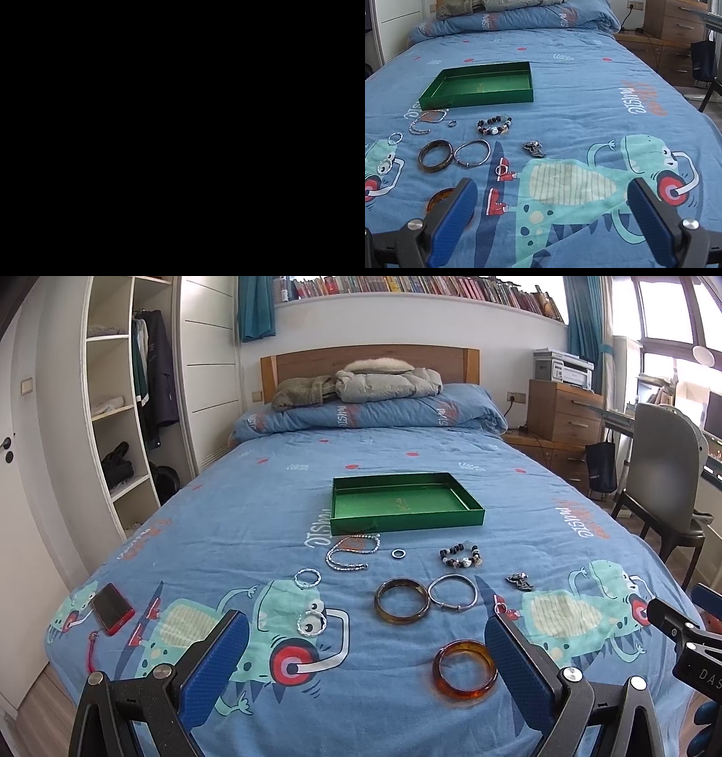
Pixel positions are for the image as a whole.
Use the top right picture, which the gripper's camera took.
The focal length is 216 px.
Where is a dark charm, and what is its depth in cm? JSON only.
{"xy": [534, 148], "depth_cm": 37.9}
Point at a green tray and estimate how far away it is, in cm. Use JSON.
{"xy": [477, 95], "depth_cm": 49.7}
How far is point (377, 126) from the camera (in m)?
0.437
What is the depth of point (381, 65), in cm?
130.8
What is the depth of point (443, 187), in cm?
30.9
